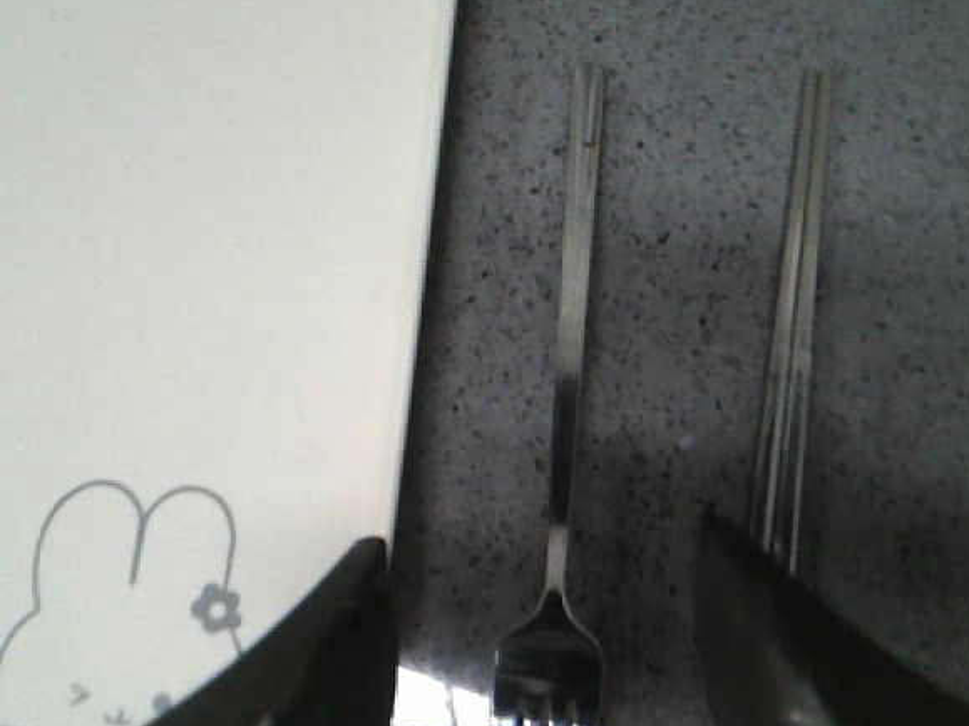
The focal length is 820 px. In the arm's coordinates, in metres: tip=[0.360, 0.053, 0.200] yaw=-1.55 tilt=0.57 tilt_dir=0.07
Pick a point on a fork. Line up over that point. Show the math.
Fork: at (548, 659)
Going straight down, the gripper lands at: (560, 569)
Error right in the picture ≈ -0.003 m
Error up in the picture ≈ -0.019 m
Picture right, in the arm's axes = (cos(yaw), sin(yaw)) = (cos(-1.55), sin(-1.55)) = (0.021, -1.000)
Picture up, in the arm's axes = (-sin(yaw), cos(yaw)) = (1.000, 0.021)
Move = error right × picture right + error up × picture up = -0.003 × (0.021, -1.000) + (-0.019) × (1.000, 0.021) = (-0.019, 0.003) m
Goal = tip + move = (0.360, 0.053) + (-0.019, 0.003) = (0.341, 0.056) m
Length of the move = √((-0.019)² + 0.003²) = 0.019 m
Lined up already (within 0.02 m)? 0.019 < 0.02, so yes
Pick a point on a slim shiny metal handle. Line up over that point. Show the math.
Slim shiny metal handle: at (589, 81)
Going straight down, the gripper lands at: (560, 569)
Error right in the picture ≈ 0.011 m
Error up in the picture ≈ 0.127 m
Picture right, in the arm's axes = (cos(yaw), sin(yaw)) = (cos(-1.55), sin(-1.55)) = (0.021, -1.000)
Picture up, in the arm's axes = (-sin(yaw), cos(yaw)) = (1.000, 0.021)
Move = error right × picture right + error up × picture up = 0.011 × (0.021, -1.000) + 0.127 × (1.000, 0.021) = (0.127, -0.008) m
Goal = tip + move = (0.360, 0.053) + (0.127, -0.008) = (0.487, 0.045) m
Length of the move = √(0.127² + (-0.008)²) = 0.127 m
Lined up already (within 0.02 m)? 0.127 ≥ 0.02, so no
